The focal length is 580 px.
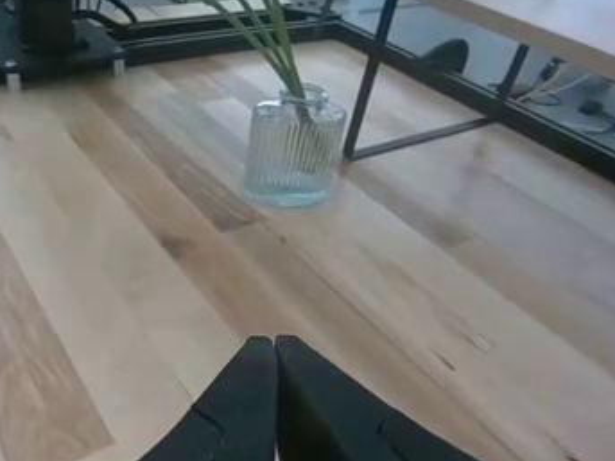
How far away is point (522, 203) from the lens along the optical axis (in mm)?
503

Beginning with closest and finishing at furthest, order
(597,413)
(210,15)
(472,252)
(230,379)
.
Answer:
(230,379)
(597,413)
(472,252)
(210,15)

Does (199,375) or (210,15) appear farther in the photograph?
(210,15)

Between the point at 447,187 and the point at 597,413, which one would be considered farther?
the point at 447,187

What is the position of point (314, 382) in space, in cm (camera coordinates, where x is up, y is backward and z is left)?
(-2.2, -8.4, -0.1)

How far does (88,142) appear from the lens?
460mm

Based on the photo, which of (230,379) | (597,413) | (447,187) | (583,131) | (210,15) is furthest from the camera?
(210,15)

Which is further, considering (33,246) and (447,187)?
(447,187)

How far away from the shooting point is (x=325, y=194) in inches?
17.88

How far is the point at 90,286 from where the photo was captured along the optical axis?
330mm

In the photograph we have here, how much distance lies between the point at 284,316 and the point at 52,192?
7.60 inches

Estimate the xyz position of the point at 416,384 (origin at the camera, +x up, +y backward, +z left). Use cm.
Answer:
(-8.3, -32.0, -5.7)

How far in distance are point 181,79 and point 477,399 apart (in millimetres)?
423

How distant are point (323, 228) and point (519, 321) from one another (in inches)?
5.43

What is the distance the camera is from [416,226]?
0.45 meters

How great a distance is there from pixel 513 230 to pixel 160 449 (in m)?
0.44

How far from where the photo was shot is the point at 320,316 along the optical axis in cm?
34.8

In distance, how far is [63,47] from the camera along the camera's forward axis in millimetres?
543

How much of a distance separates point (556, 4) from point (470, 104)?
22.1 centimetres

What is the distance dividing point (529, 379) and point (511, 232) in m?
0.15

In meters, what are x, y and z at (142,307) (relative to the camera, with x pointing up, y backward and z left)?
(-0.044, -0.324, 0.095)

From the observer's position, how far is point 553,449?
0.30 m

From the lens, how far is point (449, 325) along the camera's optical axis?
0.36 metres
